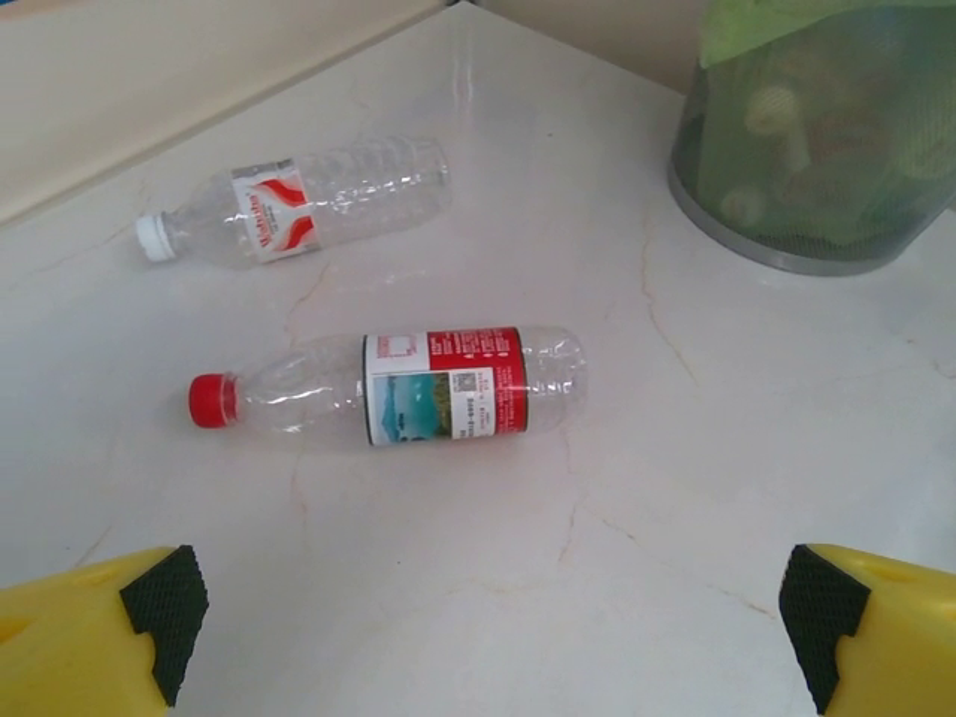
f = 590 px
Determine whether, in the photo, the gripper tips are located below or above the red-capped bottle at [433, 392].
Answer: below
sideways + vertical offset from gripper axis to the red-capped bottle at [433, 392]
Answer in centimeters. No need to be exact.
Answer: left by 3 cm, then down by 9 cm
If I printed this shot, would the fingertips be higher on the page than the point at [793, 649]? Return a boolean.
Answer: true
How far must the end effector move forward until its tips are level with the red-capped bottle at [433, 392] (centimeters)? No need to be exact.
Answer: 21 cm
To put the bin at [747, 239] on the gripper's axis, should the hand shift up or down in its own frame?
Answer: down
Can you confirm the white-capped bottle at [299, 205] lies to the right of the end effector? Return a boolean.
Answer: false
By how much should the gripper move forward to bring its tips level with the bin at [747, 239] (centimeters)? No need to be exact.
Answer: 39 cm
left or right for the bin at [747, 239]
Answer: right
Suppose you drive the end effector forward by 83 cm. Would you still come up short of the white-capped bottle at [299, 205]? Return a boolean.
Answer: false
